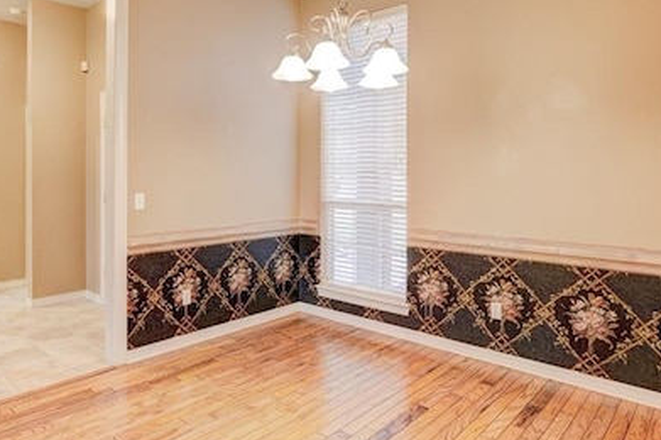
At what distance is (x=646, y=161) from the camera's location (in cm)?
305

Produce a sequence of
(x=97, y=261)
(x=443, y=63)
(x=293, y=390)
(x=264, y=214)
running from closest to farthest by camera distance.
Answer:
1. (x=293, y=390)
2. (x=443, y=63)
3. (x=264, y=214)
4. (x=97, y=261)

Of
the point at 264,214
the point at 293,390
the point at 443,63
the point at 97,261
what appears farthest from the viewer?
the point at 97,261

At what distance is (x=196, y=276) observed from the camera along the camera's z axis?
157 inches

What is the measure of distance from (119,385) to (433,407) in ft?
6.62

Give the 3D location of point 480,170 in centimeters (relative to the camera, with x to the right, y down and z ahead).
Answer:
(112, -39, 373)

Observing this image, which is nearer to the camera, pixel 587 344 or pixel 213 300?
pixel 587 344

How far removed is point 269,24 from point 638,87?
2.99 meters

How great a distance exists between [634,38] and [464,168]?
1348 mm

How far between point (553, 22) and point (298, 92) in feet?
7.67

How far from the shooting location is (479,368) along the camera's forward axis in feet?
12.0

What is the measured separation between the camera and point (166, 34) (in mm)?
3629

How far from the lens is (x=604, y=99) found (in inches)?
124

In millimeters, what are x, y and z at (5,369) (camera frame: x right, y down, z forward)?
(-2305, 1053, 3410)

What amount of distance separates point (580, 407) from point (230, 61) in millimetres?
3583

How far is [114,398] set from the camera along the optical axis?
120 inches

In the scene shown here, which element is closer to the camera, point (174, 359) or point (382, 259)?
point (174, 359)

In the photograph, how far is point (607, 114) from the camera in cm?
316

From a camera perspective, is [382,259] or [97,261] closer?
[382,259]

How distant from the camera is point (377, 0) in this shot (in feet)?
13.6

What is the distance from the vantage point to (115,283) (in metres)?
3.49

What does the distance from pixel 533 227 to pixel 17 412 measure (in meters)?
3.48

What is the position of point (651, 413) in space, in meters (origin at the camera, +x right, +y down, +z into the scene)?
(1.86, 1.12, 3.06)
